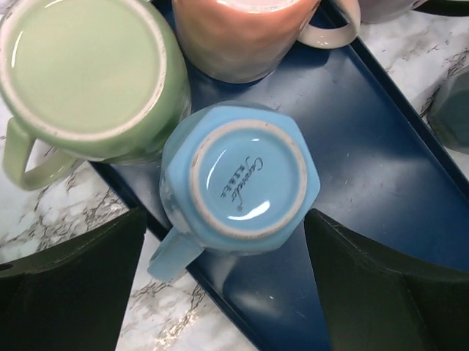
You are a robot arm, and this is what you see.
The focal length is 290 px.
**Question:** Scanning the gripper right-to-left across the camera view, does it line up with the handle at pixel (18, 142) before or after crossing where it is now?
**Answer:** after

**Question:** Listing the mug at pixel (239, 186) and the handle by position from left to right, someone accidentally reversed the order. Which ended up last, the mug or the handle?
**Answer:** the handle

